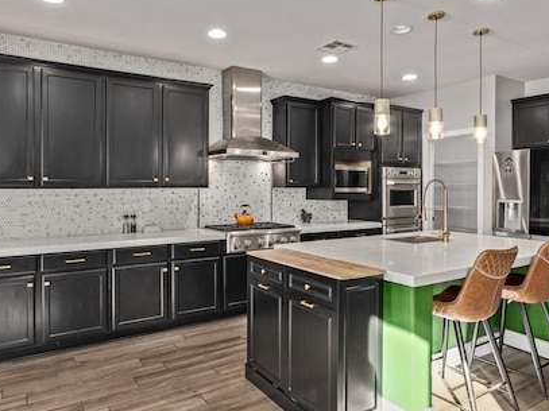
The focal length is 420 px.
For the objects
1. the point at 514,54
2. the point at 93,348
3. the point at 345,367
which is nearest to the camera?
the point at 345,367

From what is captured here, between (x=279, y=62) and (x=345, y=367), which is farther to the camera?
(x=279, y=62)

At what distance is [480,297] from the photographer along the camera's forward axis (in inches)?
97.1

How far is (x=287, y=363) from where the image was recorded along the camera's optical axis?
2.70m

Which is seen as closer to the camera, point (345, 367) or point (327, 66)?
point (345, 367)

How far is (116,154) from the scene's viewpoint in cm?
415

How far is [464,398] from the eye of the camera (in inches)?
114

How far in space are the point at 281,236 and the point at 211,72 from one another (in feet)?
7.08

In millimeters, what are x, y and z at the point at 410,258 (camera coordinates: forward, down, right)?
(2764, 335, 871)

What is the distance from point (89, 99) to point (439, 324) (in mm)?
3683

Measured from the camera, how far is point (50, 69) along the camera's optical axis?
3764mm

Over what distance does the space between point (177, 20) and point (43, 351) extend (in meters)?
3.03

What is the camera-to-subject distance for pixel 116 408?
2.72 meters

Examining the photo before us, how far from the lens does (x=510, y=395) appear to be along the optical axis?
9.10ft

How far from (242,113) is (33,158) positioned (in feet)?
7.46

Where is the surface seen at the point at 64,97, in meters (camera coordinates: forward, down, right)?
(3.86, -1.01, -1.97)

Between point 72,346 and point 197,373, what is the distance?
1.29 meters

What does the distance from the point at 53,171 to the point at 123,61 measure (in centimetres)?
145

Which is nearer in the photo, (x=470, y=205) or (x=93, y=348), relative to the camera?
(x=93, y=348)

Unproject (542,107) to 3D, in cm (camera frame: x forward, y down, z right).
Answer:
(527, -122, 328)

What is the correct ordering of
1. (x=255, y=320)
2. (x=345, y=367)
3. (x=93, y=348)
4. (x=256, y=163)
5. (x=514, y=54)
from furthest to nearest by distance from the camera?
1. (x=256, y=163)
2. (x=514, y=54)
3. (x=93, y=348)
4. (x=255, y=320)
5. (x=345, y=367)

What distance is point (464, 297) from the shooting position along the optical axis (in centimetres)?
245

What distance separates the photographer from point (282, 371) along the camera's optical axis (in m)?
2.75
